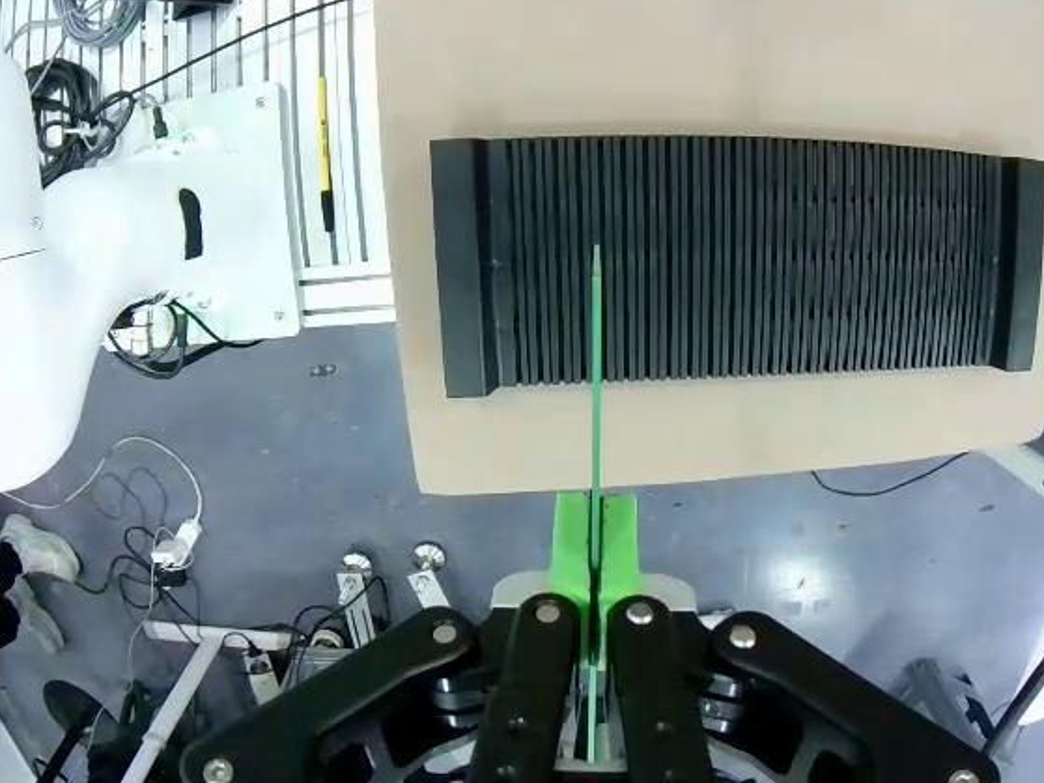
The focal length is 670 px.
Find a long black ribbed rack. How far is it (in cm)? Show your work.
Pixel: (762, 255)
Opposite edges: (737, 136), (745, 374)
Size in pixels = sqrt((745 - 737)**2 + (374 - 136)**2) = 238 px
Actual size ~ 17.6 cm
Distance from the camera = focal length * actual size / size in pixels = 670 * 17.6 / 238 = 49.5 cm
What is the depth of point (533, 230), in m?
0.460
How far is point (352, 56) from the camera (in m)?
0.560
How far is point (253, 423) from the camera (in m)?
1.432
